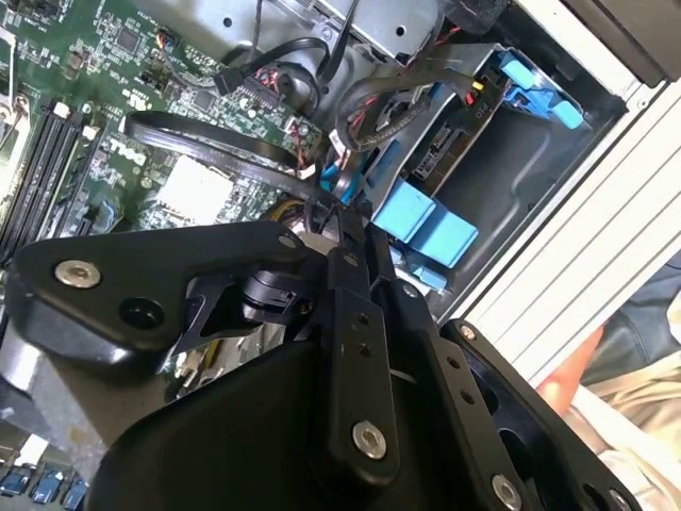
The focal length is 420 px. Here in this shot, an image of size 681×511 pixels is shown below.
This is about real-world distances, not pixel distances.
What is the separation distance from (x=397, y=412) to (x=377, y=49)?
0.212m

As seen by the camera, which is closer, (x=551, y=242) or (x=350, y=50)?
(x=350, y=50)

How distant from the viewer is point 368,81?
0.157m

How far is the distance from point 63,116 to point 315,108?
173 millimetres

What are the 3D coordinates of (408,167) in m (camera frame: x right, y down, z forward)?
(0.035, -0.044, 0.213)

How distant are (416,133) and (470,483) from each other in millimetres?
181

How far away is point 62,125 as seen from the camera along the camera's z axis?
28.7cm

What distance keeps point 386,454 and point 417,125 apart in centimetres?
18.8

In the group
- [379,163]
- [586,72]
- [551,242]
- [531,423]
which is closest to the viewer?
[531,423]

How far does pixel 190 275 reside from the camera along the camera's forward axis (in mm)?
82

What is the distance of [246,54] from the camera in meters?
0.303

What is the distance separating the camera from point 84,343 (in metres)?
0.063

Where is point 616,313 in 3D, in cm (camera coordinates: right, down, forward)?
(48.2, 10.2, 72.4)

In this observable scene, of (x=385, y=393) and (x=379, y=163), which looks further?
(x=379, y=163)

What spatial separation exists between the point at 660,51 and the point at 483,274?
0.404 feet

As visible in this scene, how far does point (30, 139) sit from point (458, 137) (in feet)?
0.966

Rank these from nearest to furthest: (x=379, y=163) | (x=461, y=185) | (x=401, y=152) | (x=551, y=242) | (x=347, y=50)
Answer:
1. (x=401, y=152)
2. (x=379, y=163)
3. (x=461, y=185)
4. (x=347, y=50)
5. (x=551, y=242)

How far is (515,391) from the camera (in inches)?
3.91

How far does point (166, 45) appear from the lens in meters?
0.283

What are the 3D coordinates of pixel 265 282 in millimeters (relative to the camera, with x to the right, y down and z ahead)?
(-18, 7, 103)

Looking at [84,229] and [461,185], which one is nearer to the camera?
[461,185]

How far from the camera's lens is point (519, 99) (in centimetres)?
22.5

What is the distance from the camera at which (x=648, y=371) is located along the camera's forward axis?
0.682 metres
